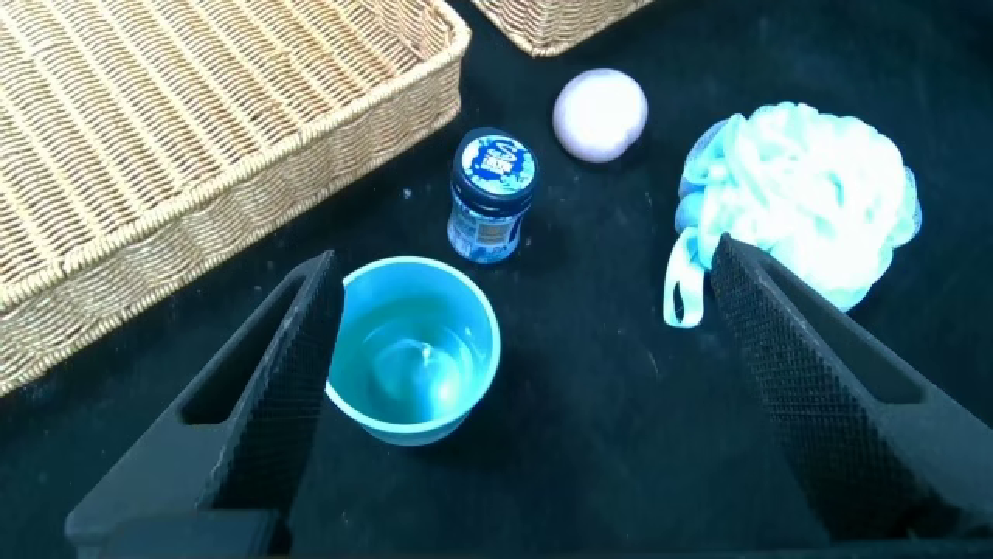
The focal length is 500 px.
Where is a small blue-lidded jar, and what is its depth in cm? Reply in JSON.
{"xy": [494, 165], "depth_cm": 27.5}
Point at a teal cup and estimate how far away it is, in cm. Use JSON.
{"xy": [415, 357], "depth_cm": 30.0}
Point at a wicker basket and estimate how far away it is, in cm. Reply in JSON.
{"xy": [197, 111], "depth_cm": 35.3}
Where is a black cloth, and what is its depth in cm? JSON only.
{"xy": [612, 455], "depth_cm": 29.4}
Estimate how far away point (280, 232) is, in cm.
33.1
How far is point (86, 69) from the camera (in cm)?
35.5
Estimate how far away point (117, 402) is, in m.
0.28
